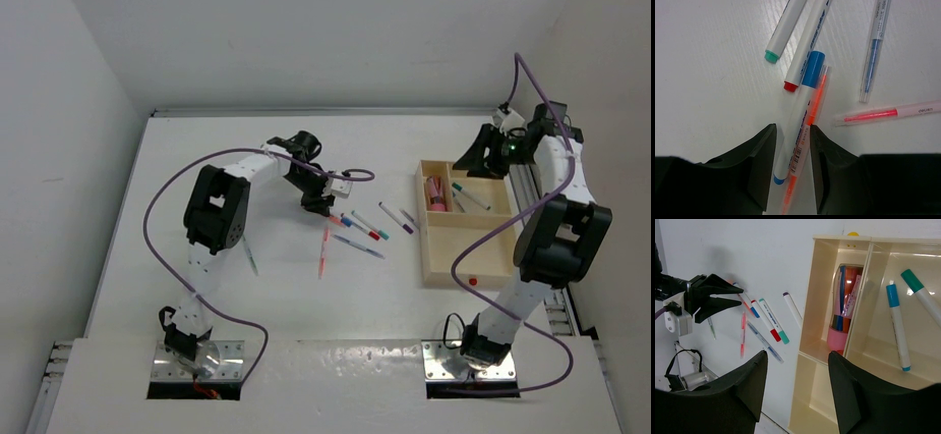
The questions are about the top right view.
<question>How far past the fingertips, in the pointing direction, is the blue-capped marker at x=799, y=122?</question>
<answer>About 0.9 cm</answer>
